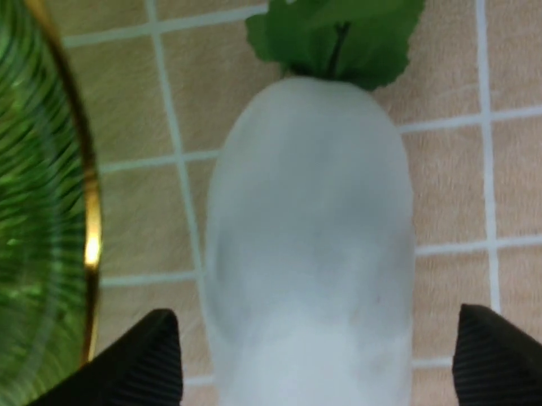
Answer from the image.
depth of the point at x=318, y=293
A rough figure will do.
The depth is 0.13 meters.
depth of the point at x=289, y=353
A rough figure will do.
The depth is 0.13 meters.
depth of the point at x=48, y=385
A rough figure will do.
The depth is 0.19 meters.
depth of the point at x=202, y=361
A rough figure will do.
The depth is 0.19 meters.
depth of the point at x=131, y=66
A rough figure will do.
The depth is 0.17 meters.
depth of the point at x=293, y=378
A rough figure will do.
The depth is 0.13 meters.
